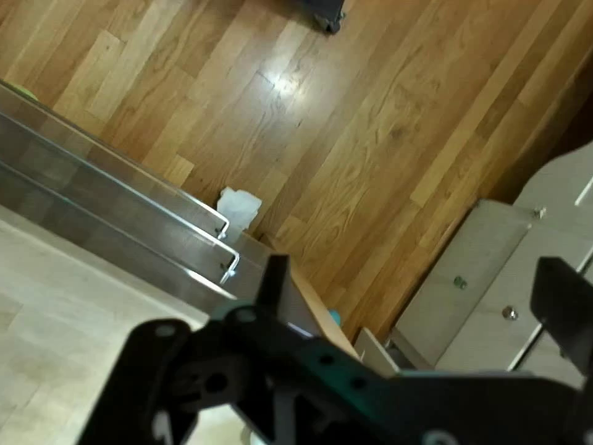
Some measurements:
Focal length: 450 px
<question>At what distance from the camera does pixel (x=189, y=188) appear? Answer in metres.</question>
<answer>About 1.243m</answer>
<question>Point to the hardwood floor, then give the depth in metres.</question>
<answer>(x=308, y=154), 1.286m</answer>
